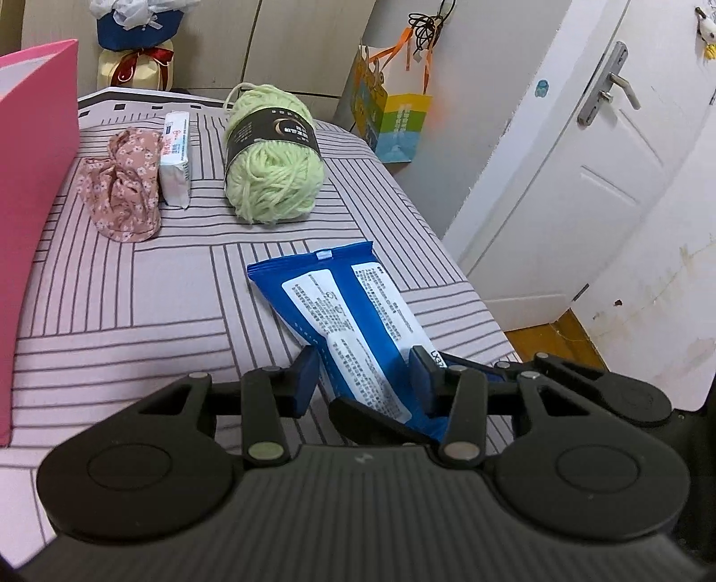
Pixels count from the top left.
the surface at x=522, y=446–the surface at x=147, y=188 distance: 225 mm
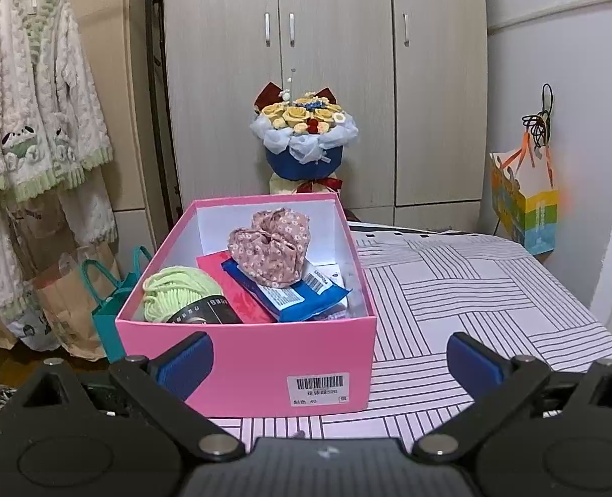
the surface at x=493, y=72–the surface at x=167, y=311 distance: 1306 mm
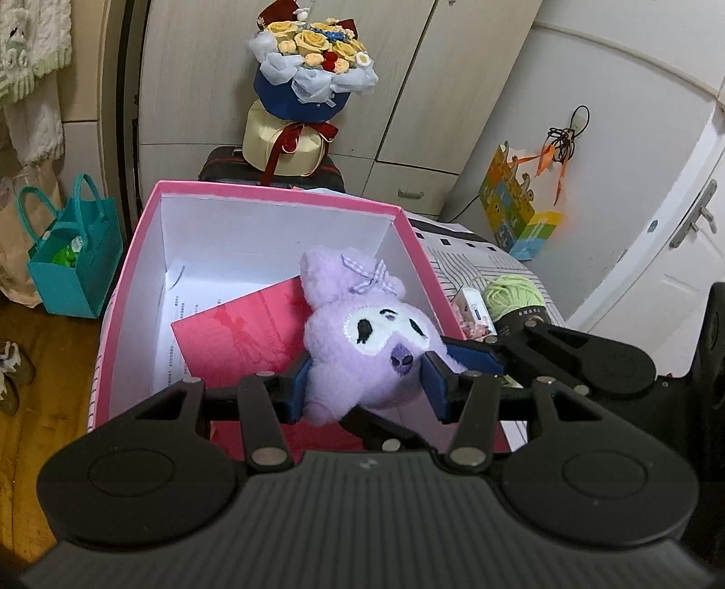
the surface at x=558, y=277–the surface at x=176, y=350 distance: 845 mm
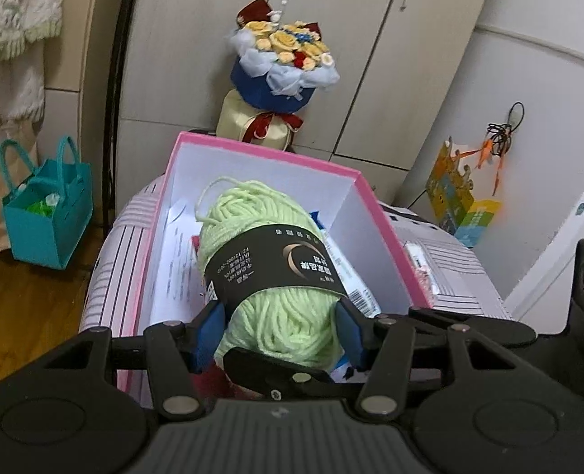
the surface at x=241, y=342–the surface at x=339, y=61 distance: 971 mm
